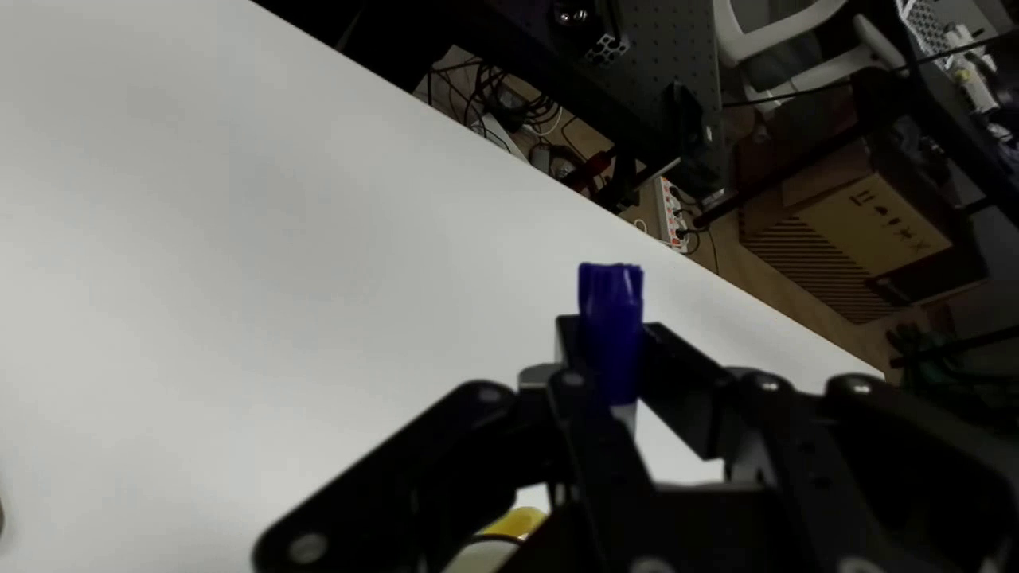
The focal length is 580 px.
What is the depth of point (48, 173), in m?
0.288
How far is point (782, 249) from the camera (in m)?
2.201
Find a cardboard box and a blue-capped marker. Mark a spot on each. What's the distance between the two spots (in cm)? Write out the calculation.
Cardboard box: at (857, 231), depth ≈ 207.2 cm
Blue-capped marker: at (610, 281), depth ≈ 16.1 cm
Offset across the image ≈ 121.5 cm
Depth offset = 207.2 - 16.1 = 191.1 cm
Straight-line distance = √(offset across the image² + depth offset²) = √(121.5² + 191.1²) = 226.5 cm
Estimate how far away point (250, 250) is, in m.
0.333
